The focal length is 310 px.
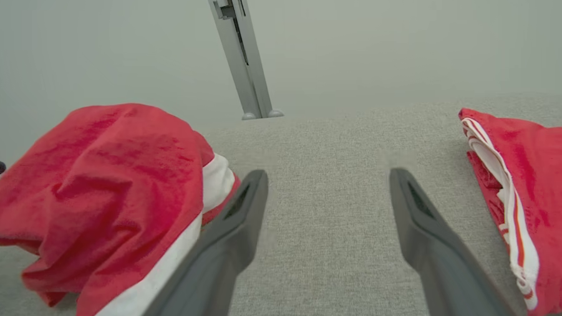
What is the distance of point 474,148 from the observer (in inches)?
9.99

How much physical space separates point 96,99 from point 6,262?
2.049 feet

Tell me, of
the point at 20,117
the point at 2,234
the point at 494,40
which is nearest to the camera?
the point at 2,234

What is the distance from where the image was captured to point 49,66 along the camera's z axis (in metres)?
0.800

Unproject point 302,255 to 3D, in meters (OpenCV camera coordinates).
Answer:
(0.017, 0.073, 0.232)

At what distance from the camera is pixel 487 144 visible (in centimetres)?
22.6

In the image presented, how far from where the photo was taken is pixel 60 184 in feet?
0.680

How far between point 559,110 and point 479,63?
0.360 m

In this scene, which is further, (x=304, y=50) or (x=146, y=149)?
(x=304, y=50)

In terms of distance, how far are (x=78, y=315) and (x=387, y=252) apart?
0.208 metres

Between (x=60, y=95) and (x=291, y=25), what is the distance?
630 millimetres

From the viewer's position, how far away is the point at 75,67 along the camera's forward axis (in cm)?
79.2

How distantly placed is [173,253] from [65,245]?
61 mm

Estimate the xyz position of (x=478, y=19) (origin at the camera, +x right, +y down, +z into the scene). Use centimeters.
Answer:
(41.6, -29.3, 59.6)

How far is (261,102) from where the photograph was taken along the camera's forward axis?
30.72 inches

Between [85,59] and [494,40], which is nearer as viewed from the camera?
[494,40]

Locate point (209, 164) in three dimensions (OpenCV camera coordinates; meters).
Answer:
(-0.059, 0.005, 0.266)

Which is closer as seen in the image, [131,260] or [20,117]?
[131,260]

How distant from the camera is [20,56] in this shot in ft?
2.604

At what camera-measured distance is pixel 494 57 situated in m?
0.632

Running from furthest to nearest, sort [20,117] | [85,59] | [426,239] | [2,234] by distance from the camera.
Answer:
[20,117] → [85,59] → [2,234] → [426,239]

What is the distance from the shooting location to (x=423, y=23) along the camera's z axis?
61.7cm

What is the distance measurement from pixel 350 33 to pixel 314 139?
0.392 m
